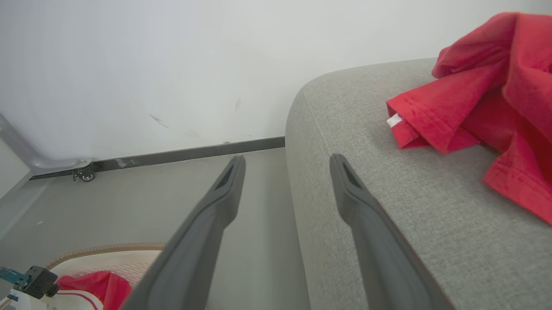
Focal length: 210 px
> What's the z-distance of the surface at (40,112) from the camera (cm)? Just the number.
67.5
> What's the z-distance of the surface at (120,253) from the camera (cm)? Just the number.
42.3
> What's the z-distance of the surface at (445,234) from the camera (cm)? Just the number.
15.1
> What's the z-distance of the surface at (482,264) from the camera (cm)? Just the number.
13.2
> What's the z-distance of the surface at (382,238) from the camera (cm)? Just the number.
6.9
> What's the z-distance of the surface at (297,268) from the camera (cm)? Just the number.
51.1
